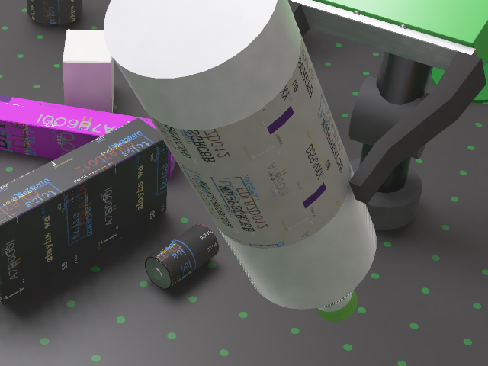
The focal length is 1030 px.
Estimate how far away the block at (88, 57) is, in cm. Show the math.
Real span ≈ 8.4 cm
Endpoints: (88, 30), (88, 108)
Span in the image = 108 − 30 = 78 px
Depth = focal length × real span ÷ span in the image = 1030 × 8.4 ÷ 78 = 110.9 cm
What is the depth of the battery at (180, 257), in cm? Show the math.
Real span ≈ 6.8 cm
Endpoints: (150, 279), (212, 234)
Span in the image = √((212 − 150)² + (279 − 234)²) = 77 px
Depth = focal length × real span ÷ span in the image = 1030 × 6.8 ÷ 77 = 91.0 cm
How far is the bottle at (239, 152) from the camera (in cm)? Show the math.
Real span ≈ 8.5 cm
Endpoints: (190, 183), (326, 99)
Span in the image = √((326 − 190)² + (183 − 99)²) = 160 px
Depth = focal length × real span ÷ span in the image = 1030 × 8.5 ÷ 160 = 54.7 cm
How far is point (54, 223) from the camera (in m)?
0.863
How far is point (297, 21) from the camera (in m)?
0.671
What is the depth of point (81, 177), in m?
0.869
